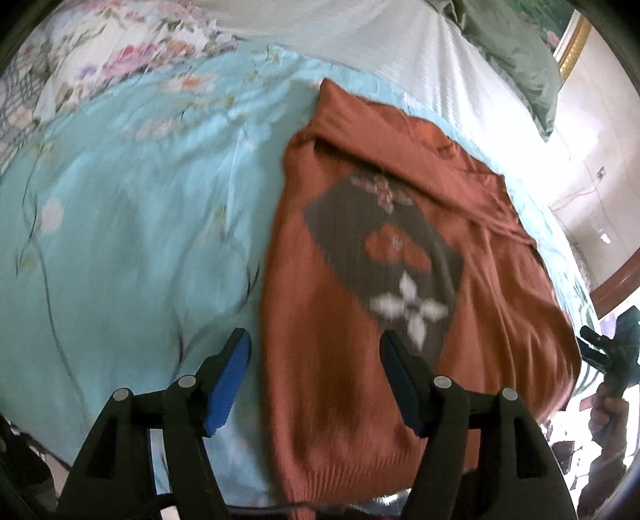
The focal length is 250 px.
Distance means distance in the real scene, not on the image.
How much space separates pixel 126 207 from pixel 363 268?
0.17 metres

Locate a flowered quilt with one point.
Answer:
[120,52]

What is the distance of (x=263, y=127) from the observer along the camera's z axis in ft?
0.78

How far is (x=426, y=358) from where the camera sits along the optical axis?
0.477ft

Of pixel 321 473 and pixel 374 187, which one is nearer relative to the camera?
pixel 321 473

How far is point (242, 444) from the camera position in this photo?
0.09 metres

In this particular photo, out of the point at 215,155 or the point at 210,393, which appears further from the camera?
the point at 215,155

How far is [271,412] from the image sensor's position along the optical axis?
103mm

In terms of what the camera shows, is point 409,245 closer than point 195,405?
No

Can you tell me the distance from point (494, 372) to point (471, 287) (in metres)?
0.08

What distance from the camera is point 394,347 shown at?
97 millimetres

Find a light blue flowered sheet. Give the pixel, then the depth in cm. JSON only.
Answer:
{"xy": [132, 224], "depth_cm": 12.8}

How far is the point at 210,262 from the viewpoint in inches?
5.37

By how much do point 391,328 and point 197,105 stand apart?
0.31m

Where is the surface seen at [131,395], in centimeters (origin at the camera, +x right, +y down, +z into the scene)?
(-6.5, 4.4, 6.1)

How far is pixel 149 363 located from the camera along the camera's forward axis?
0.09 m

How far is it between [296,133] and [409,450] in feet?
0.96

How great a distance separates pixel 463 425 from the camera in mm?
52

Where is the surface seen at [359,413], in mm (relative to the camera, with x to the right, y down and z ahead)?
(23, 77, 117)
